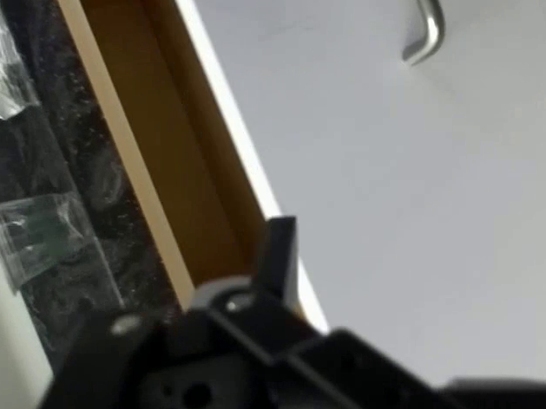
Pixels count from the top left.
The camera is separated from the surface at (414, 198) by 25.5 centimeters.
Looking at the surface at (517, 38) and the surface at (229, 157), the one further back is the surface at (229, 157).
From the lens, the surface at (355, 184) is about 24.7 centimeters away.
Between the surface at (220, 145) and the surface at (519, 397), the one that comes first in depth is the surface at (519, 397).
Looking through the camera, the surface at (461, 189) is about 26.2 centimeters away.
